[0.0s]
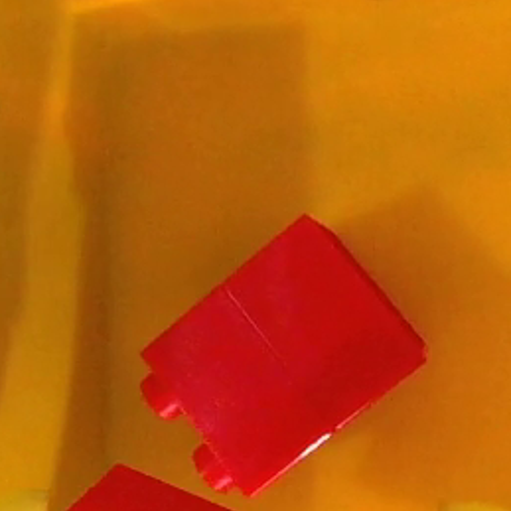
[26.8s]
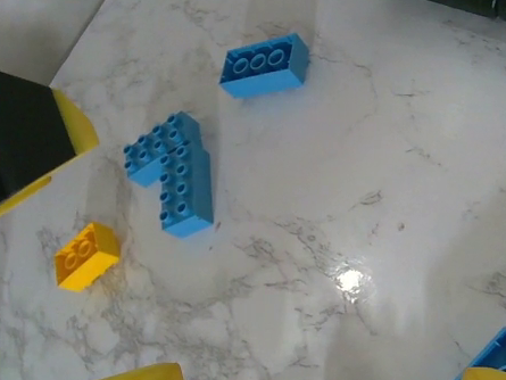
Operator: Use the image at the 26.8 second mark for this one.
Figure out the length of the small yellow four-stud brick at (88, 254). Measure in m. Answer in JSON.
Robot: {"value_m": 0.056}
